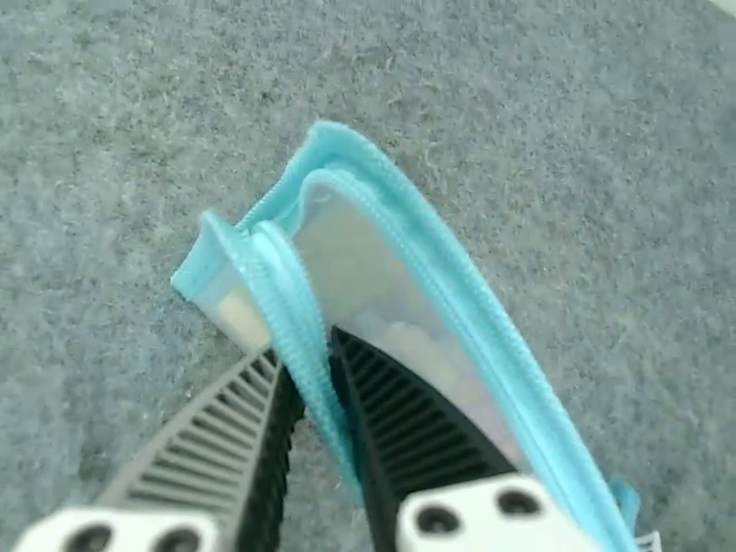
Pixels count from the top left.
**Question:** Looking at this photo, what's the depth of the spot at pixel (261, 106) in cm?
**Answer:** 20.3 centimetres

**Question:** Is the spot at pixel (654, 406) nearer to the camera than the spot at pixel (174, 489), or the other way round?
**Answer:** The spot at pixel (174, 489)

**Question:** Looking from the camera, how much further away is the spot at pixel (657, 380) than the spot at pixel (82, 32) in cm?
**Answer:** 6.7 centimetres

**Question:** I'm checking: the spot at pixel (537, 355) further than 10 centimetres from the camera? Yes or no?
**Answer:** Yes

